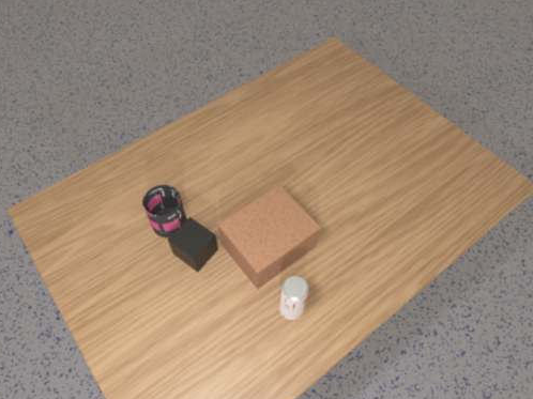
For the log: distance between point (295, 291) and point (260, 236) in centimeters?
16.0

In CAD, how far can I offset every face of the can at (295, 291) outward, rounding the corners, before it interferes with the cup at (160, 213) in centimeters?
30.0

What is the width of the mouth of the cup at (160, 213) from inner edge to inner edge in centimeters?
8.4

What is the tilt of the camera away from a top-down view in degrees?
33

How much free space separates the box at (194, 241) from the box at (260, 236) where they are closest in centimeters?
1.4

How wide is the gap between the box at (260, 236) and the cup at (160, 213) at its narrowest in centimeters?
10.0

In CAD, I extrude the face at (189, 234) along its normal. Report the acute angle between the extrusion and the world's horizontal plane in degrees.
90

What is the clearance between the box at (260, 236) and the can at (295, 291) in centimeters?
5.4

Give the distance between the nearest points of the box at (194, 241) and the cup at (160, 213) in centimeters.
2.4

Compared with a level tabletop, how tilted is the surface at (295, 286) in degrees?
0

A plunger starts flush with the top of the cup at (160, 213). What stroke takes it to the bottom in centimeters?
9.9

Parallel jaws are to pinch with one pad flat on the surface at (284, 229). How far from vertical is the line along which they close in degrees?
0

